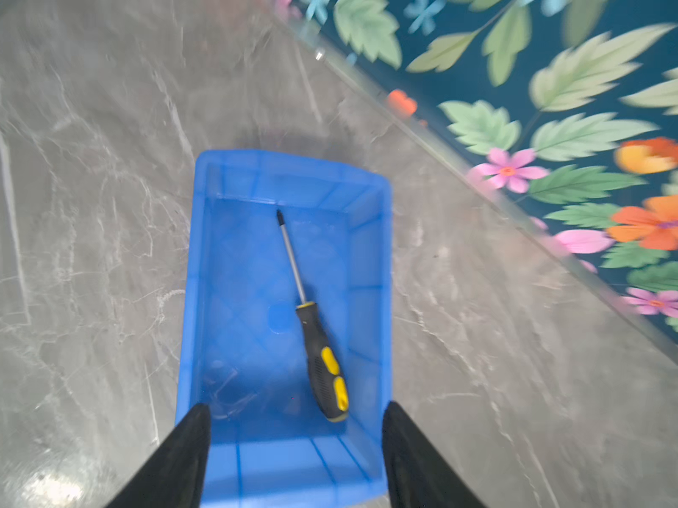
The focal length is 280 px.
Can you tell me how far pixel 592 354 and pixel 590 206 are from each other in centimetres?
15.8

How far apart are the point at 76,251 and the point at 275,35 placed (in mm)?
251

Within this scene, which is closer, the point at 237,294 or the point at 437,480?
the point at 437,480

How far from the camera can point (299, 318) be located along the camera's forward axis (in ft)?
0.76

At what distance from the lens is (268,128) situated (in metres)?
0.25

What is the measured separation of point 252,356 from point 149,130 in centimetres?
19.0

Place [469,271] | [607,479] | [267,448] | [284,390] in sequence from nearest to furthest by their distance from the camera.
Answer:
[267,448]
[284,390]
[469,271]
[607,479]

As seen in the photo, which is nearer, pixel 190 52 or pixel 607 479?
pixel 190 52

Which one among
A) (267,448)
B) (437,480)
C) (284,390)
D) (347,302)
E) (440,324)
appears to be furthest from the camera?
(440,324)

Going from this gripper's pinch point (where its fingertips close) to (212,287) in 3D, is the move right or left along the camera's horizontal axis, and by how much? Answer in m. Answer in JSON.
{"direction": "left", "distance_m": 0.086}

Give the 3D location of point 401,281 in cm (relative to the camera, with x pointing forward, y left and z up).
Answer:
(28.0, -5.7, -2.4)

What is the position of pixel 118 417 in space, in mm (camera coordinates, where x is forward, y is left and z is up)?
(179, 154, -107)

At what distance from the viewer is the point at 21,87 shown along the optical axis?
18.4 centimetres

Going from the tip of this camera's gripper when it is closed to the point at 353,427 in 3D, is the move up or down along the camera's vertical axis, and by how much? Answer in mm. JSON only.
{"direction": "down", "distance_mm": 73}

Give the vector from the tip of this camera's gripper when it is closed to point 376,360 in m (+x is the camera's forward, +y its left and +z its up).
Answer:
(0.107, -0.037, -0.017)

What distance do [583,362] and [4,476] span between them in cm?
52.2

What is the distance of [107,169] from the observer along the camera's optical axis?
19.8 centimetres

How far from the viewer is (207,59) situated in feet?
0.79

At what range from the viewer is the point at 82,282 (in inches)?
7.16

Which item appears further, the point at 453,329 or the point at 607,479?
the point at 607,479

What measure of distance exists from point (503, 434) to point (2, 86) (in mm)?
508

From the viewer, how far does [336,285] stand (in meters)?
0.25

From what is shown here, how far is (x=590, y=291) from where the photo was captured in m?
0.38

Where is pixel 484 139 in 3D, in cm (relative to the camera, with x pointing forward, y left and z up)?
(32.5, -15.1, 11.4)

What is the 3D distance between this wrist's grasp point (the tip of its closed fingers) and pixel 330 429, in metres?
0.16

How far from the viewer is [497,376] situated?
12.06 inches

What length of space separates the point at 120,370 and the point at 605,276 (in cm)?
51.7
